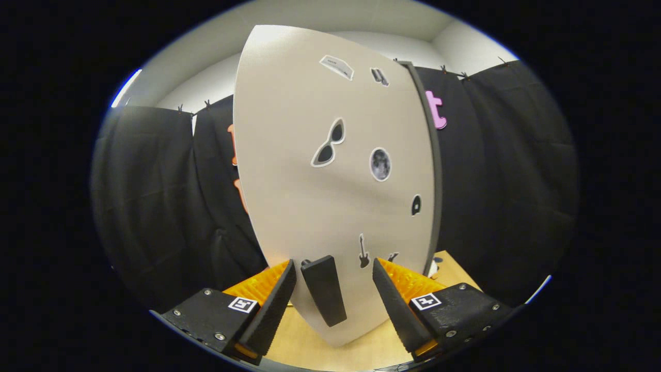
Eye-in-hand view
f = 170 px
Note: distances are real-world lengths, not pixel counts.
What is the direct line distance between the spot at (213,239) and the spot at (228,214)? 23.3 cm
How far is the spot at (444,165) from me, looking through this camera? 73.9 cm
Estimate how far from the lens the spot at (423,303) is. 6.4 cm
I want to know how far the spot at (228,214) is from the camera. 82.7 cm
